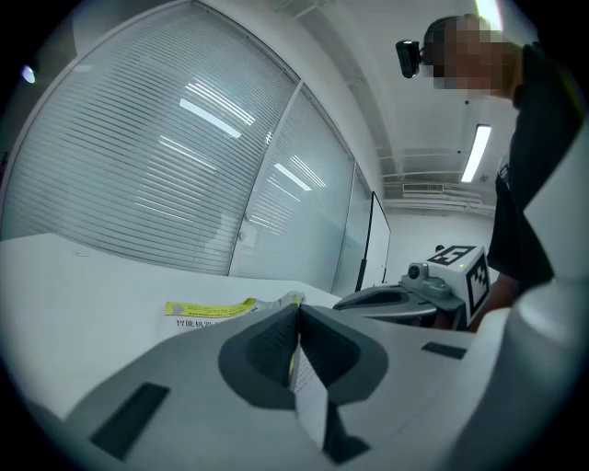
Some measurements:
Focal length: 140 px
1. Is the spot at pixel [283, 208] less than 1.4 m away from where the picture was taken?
yes
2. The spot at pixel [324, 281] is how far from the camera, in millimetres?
1201
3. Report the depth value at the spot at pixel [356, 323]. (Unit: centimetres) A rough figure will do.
7
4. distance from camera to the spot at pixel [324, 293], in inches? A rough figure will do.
28
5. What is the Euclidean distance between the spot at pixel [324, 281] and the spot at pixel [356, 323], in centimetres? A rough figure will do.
120
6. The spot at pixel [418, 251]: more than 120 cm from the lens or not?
yes
